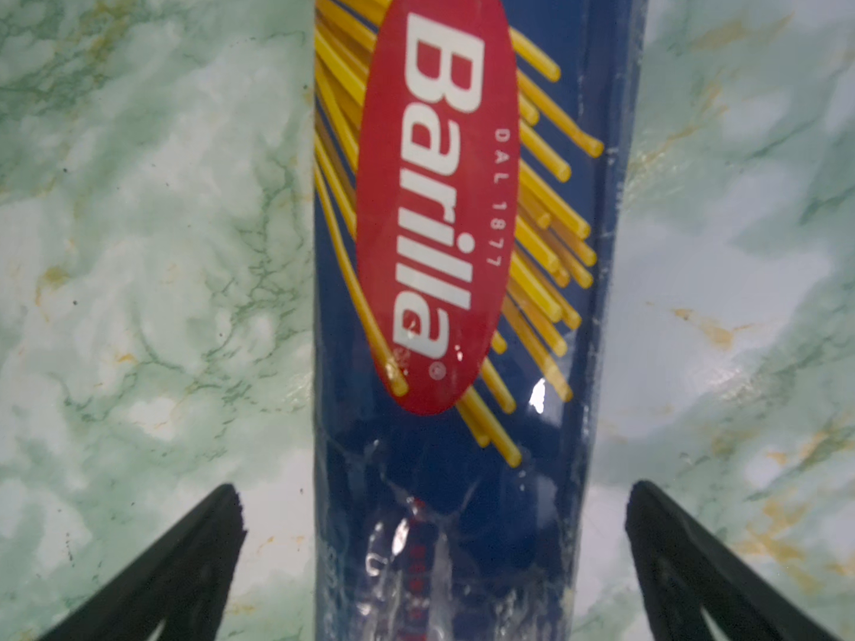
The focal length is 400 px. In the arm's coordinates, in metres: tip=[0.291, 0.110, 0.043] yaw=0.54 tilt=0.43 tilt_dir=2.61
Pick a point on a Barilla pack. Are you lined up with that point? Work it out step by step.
Barilla pack: pixel (478, 38)
Going straight down, the gripper lands at: (423, 506)
Gap right in the image ≈ 0.011 m
Gap up in the image ≈ 0.095 m
Image right, in the arm's axes = (cos(yaw), sin(yaw)) = (cos(0.54), sin(0.54)) = (0.858, 0.514)
Image up, in the arm's axes = (-sin(yaw), cos(yaw)) = (-0.514, 0.858)
Move = gap right × image right + gap up × image up = 0.011 × (0.858, 0.514) + 0.095 × (-0.514, 0.858) = (-0.039, 0.087) m
New position = tip + move = (0.291, 0.110) + (-0.039, 0.087) = (0.252, 0.197) m
Length of the move = √((-0.039)² + 0.087²) = 0.095 m
Lined up (within 0.02 m)? 0.095 ≥ 0.02, so no
